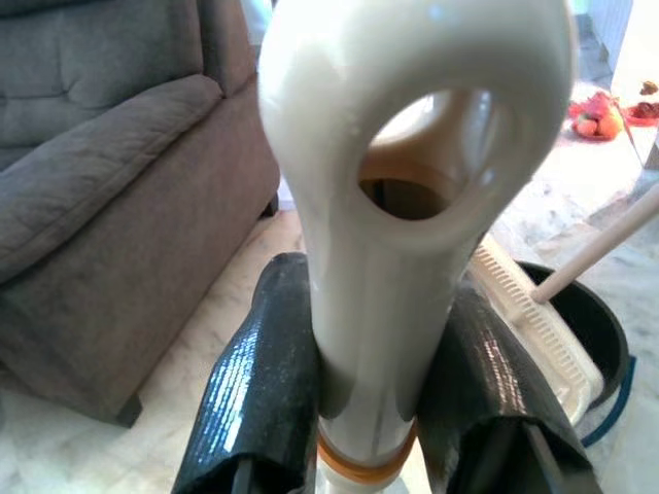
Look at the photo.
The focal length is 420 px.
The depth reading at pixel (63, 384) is 32 inches.
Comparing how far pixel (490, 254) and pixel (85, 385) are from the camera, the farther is pixel (85, 385).
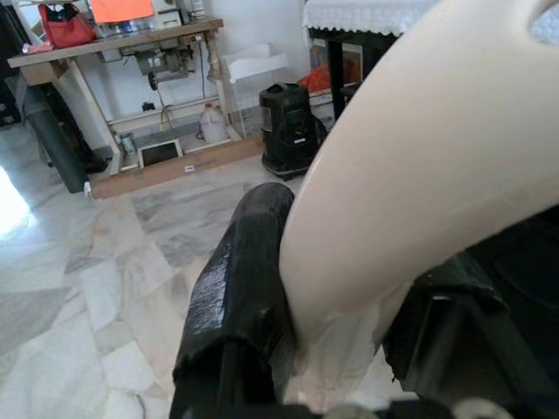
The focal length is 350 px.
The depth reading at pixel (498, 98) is 2 inches.
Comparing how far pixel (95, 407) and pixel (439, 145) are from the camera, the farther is pixel (95, 407).
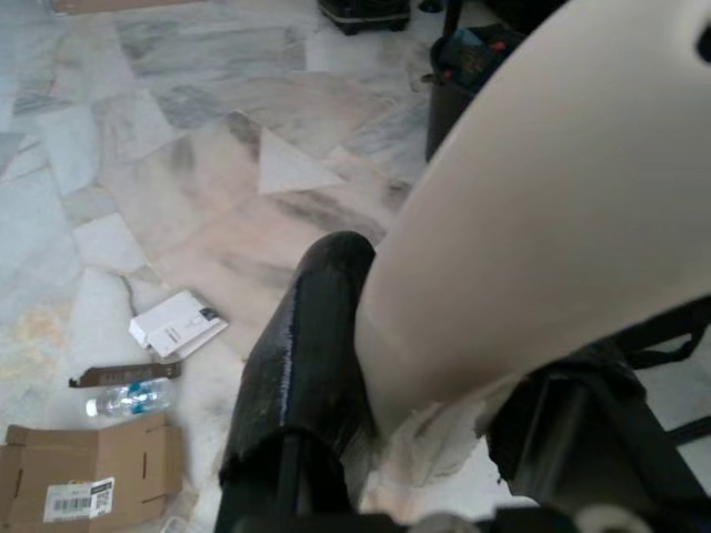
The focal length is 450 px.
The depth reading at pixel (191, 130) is 48 inches.
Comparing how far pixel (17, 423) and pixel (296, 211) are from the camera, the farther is pixel (296, 211).
